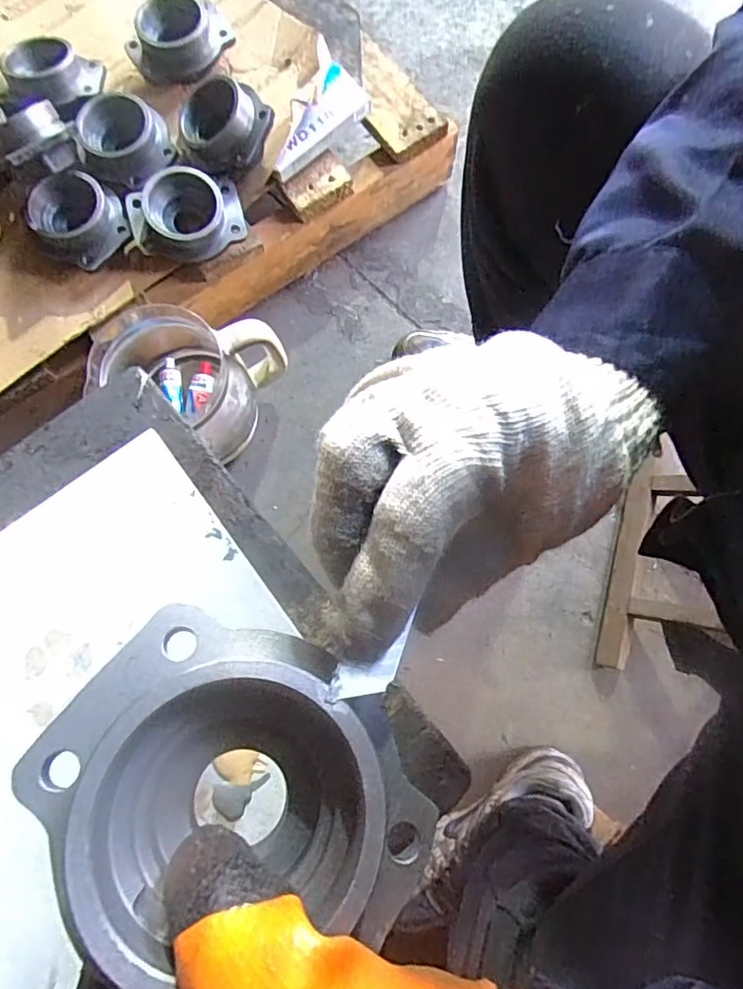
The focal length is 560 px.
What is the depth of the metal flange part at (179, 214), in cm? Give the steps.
Opposite edges: (127, 217), (244, 217)
Physical size ≈ 13.5 cm
Size in the image = 244 − 127 = 117 px
Depth = focal length × physical size / size in the image = 560 × 13.5 / 117 = 64.6 cm
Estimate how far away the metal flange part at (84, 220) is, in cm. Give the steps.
Opposite edges: (41, 179), (113, 257)
Physical size ≈ 11.8 cm
Size in the image = √((113 − 41)² + (257 − 179)²) = 106 px
Depth = focal length × physical size / size in the image = 560 × 11.8 / 106 = 62.3 cm
